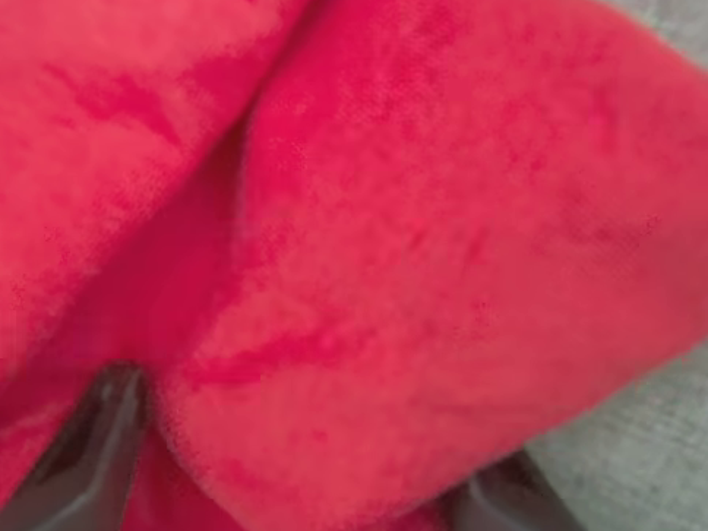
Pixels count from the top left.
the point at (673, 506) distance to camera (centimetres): 8
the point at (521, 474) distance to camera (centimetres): 8
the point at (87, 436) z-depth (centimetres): 9
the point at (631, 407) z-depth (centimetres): 8
